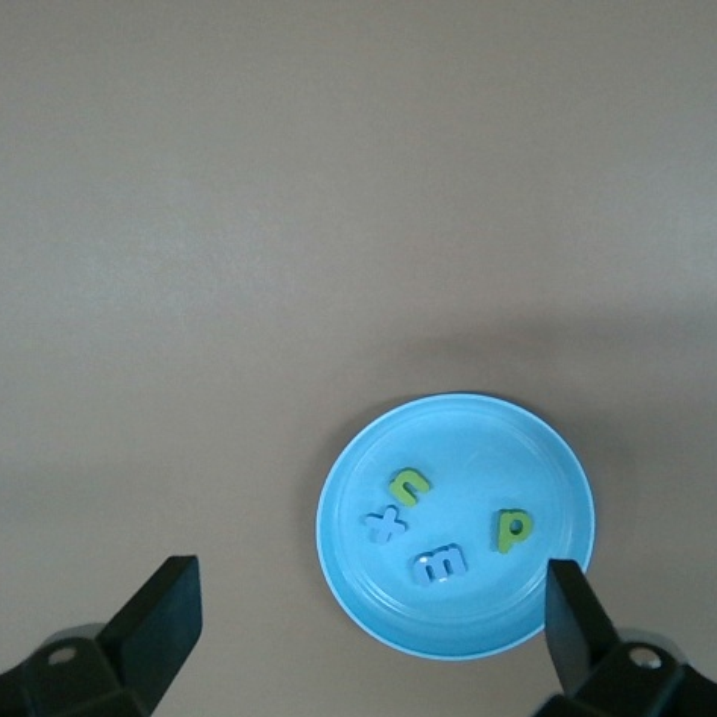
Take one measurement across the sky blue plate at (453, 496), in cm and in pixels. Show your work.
Physical size ≈ 19.9 cm
Opposite edges: (373, 634), (533, 415)
Size in pixels = sqrt((533 - 373)^2 + (634 - 415)^2) = 271 px
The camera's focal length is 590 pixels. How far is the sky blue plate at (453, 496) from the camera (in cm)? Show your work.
Depth = focal length * physical size / size in pixels = 590 * 19.9 / 271 = 43.3 cm
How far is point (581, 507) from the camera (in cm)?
42.5
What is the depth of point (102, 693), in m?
0.09
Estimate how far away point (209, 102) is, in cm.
40.3
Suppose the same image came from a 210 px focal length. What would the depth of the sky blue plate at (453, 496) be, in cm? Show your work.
Depth = focal length * physical size / size in pixels = 210 * 19.9 / 271 = 15.4 cm
